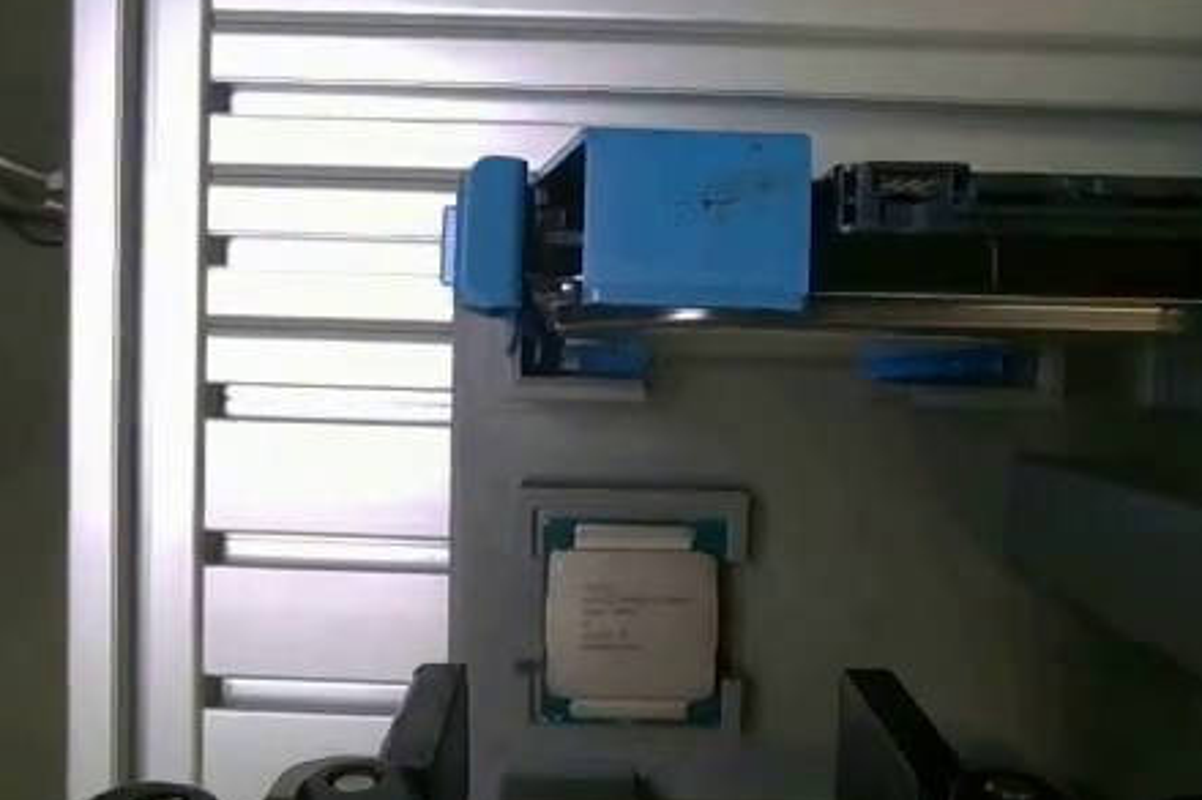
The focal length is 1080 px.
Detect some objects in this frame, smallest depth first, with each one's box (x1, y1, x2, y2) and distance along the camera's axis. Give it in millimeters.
blue plastic bracket: [443, 156, 530, 317], 118 mm
blue plastic bracket: [541, 128, 811, 311], 122 mm
blue plastic bracket: [855, 341, 1030, 388], 250 mm

